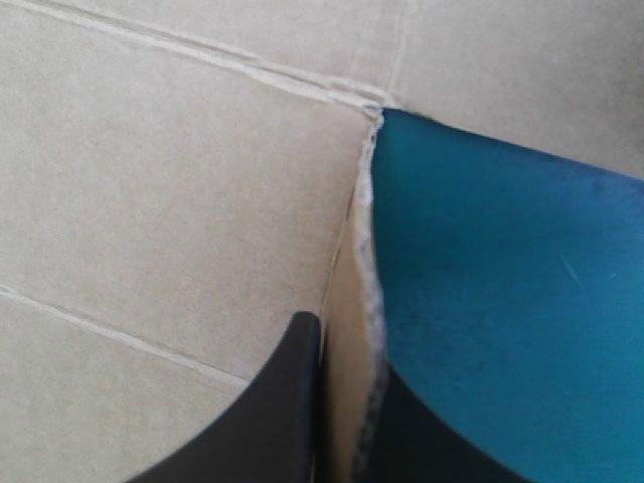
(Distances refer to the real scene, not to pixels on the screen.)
The distance of the spot at (68, 197) from the spot at (282, 399) is about 11.7 centimeters.
Looking at the spot at (374, 187) and the spot at (68, 197), the camera sits closer to the spot at (374, 187).
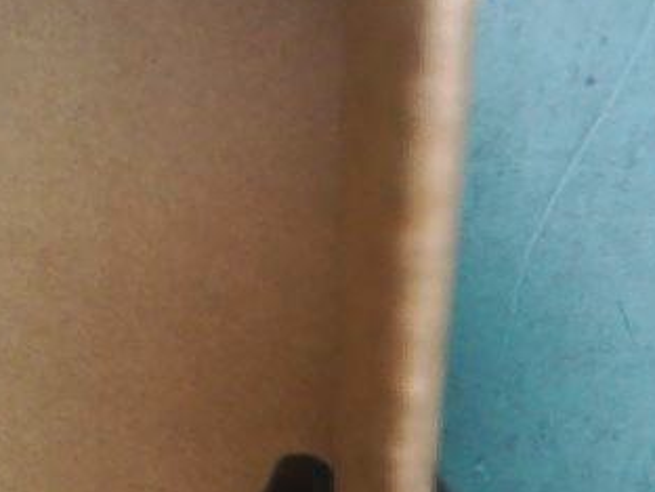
The distance of the spot at (588, 282) from the spot at (496, 322) is about 2.3 centimeters.
